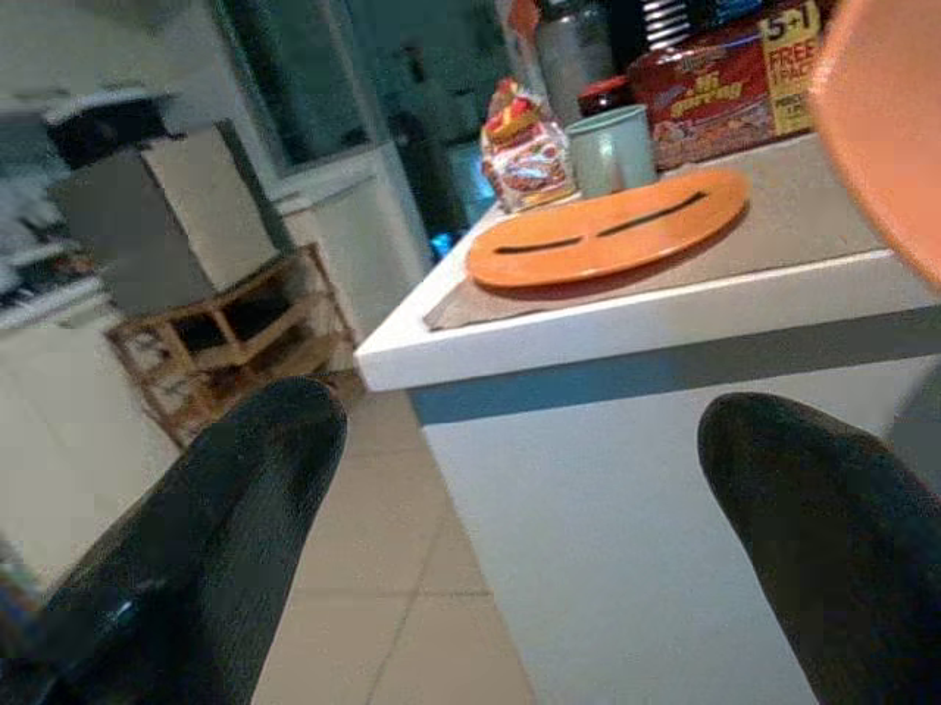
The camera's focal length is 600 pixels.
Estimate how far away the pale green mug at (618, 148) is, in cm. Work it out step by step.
Actual size ≈ 7.7 cm
Endpoints: (570, 160), (652, 141)
Size in pixels = √((652 - 570)² + (160 - 141)²) = 84 px
Distance = focal length · actual size / size in pixels = 600 · 7.7 / 84 = 55.0 cm
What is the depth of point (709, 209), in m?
0.415
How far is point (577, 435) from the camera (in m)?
0.420
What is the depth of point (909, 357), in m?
0.327
